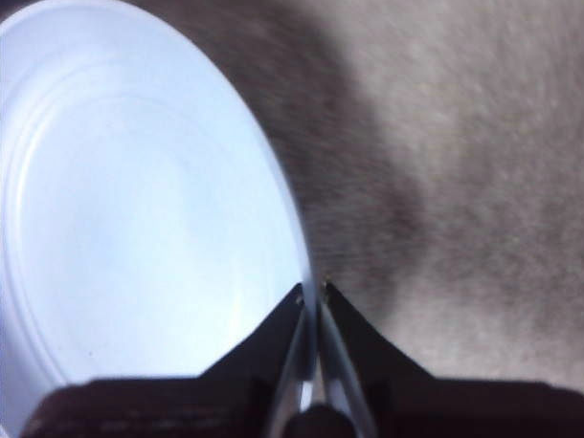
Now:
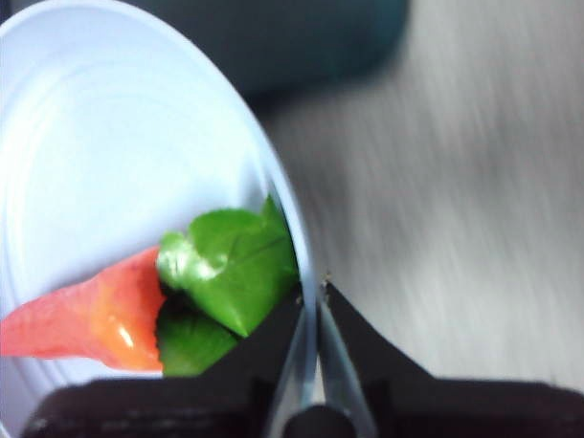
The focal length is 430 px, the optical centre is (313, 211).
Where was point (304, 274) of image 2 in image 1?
moved
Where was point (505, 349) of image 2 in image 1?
[542, 236]
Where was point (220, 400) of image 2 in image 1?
on the gripper
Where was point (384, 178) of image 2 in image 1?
[388, 8]
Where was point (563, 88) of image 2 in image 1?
out of view
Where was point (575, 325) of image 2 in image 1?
out of view
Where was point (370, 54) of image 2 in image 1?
out of view
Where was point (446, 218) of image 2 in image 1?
[471, 55]
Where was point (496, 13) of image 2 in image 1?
out of view
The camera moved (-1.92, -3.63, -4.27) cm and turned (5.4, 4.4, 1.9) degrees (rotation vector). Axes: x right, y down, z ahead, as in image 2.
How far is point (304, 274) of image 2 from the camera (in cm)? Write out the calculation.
Match in image 1: it moved, so can't triangulate
Estimated depth ≈ 11.7 cm
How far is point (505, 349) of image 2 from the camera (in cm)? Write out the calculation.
Match in image 1: (542, 236)
Lens distortion: small
Without the rotation = (542, 236) rotated by (-5.4, -4.4, -1.9) degrees = (504, 268)
Parallax in y = 268 − 349 = -81 px
Pixels from centre = 268 − 211 = 57 px
Depth = (focal length × move down − pixels from centre × move ahead) / parallax = (430 × (-3.63) − 57 × (-4.27)) / (-81) = (-1560.9 − (-243.39)) / (-81) = -1317.51 / (-81) = 16.3 cm
